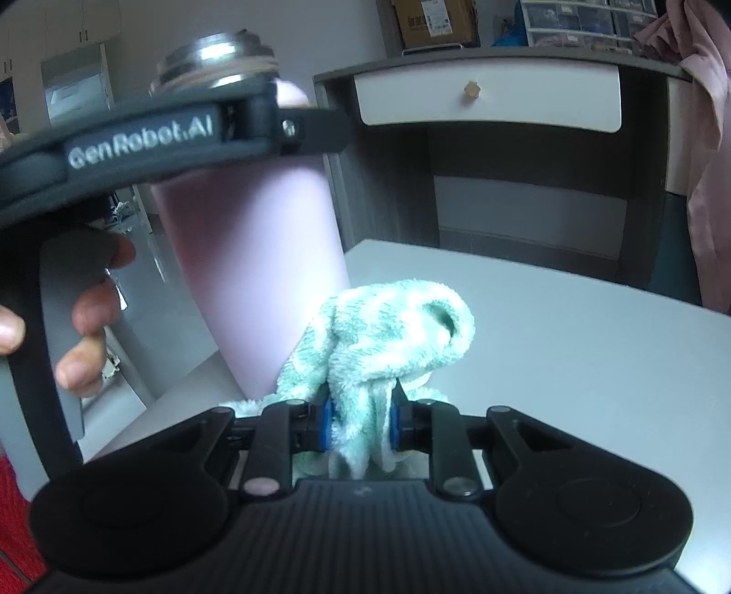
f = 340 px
(1) How do the point at x=396, y=349 and the point at x=573, y=404 compare, which is closer to the camera?
1. the point at x=396, y=349
2. the point at x=573, y=404
Solution: 1. the point at x=396, y=349
(2) How far does the point at x=655, y=276 lie from the point of view of this shot?
1. 517 millimeters
2. 328 millimeters
Solution: 1. 517 millimeters
(3) In this picture, how far from the camera is the point at x=636, y=377?
1. 334 millimeters
2. 165 millimeters
Solution: 2. 165 millimeters
(4) Between the point at x=528, y=146 and the point at x=459, y=179, which is nearer the lens?
1. the point at x=459, y=179
2. the point at x=528, y=146
Solution: 2. the point at x=528, y=146
(5) Find the distance between the point at x=381, y=250 and the camera.
1. 580 millimeters
2. 912 millimeters
3. 234 millimeters
4. 369 millimeters
Solution: 4. 369 millimeters
(6) What is the distance between the point at x=381, y=250 and the point at x=655, y=276, measured point to point?
1. 384 millimeters
2. 980 millimeters
3. 1565 millimeters
4. 613 millimeters
Solution: 4. 613 millimeters
(7) Could you work out the distance between the point at x=528, y=146 and the point at x=573, y=404?
1. 1159 millimeters
2. 784 millimeters
Solution: 1. 1159 millimeters
